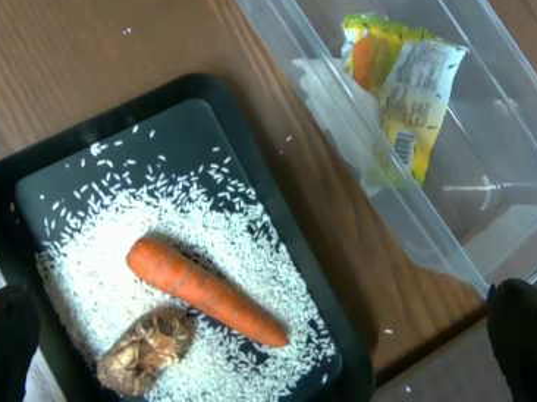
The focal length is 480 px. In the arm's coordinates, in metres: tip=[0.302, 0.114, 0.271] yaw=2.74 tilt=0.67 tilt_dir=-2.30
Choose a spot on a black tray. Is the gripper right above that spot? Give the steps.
Black tray: pixel (188, 145)
Where the gripper would land: (172, 242)
Gap right in the picture: about 0.010 m
Gap up in the picture: about 0.075 m
Picture right, in the arm's axes = (cos(yaw), sin(yaw)) = (cos(2.74), sin(2.74)) = (-0.920, 0.391)
Picture up, in the arm's axes = (-sin(yaw), cos(yaw)) = (-0.391, -0.920)
Move = gap right * picture right + gap up * picture up = 0.010 * (-0.920, 0.391) + 0.075 * (-0.391, -0.920) = (-0.039, -0.065) m
Target = tip + move = (0.302, 0.114) + (-0.039, -0.065) = (0.263, 0.049) m
Length of the move = sqrt((-0.039)^2 + (-0.065)^2) = 0.076 m
Lined up (within 0.02 m)? 0.076 >= 0.02, so no
